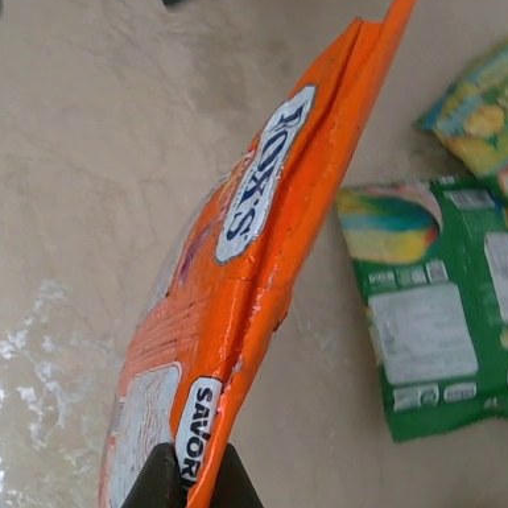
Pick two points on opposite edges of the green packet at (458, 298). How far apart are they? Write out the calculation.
True size ≈ 16.1 cm
Edges: (431, 182), (486, 418)
Size in pixels = √((486 − 431)² + (418 − 182)²) = 242 px
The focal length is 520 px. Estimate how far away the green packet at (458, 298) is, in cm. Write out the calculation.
Depth = focal length × true size / size in pixels = 520 × 16.1 / 242 = 34.6 cm
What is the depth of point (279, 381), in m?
0.341
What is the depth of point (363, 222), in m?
0.341
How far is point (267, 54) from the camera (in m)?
0.391
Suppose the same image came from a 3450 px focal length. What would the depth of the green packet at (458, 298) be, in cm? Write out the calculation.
Depth = focal length × true size / size in pixels = 3450 × 16.1 / 242 = 229.5 cm
